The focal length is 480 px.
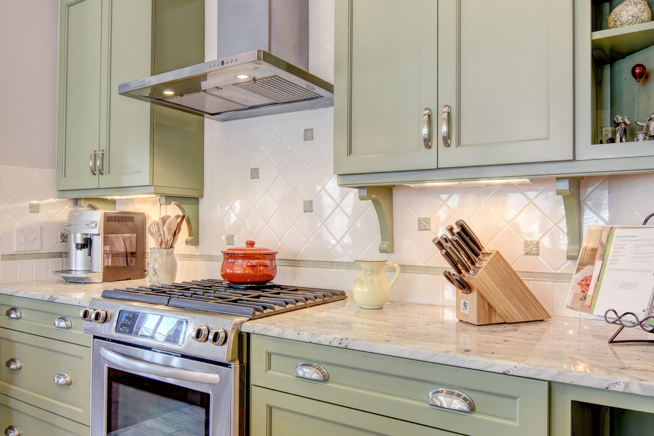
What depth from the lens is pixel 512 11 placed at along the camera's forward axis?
55.7 inches

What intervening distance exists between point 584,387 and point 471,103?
88 cm

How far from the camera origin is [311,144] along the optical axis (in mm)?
2242

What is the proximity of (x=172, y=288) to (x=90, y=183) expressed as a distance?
97 cm

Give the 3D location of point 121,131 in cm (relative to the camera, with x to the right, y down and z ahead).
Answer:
(-104, -44, 251)

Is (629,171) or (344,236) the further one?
(344,236)

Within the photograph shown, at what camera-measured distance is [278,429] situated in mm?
1458

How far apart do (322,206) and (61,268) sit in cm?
170

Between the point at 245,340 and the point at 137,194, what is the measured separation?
1.32 meters

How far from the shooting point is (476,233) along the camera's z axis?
1.81 m

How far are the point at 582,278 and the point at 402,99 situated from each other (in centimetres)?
81

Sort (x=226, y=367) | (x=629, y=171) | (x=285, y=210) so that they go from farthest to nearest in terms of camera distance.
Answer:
(x=285, y=210) → (x=226, y=367) → (x=629, y=171)

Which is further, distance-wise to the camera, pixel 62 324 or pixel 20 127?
pixel 20 127

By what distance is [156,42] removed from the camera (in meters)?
2.41

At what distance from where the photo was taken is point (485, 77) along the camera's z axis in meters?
1.46

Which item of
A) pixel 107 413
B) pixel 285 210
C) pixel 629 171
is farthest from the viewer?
pixel 285 210

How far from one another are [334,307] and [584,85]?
1.11 meters

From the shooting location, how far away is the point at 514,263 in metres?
1.72

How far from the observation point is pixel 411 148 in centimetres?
160

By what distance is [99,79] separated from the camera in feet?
8.59

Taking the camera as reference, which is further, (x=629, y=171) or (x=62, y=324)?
(x=62, y=324)

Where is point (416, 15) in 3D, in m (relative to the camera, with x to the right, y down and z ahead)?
(0.30, -0.68, 1.59)

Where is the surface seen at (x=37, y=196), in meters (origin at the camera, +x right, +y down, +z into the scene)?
(-1.61, -0.12, 2.79)
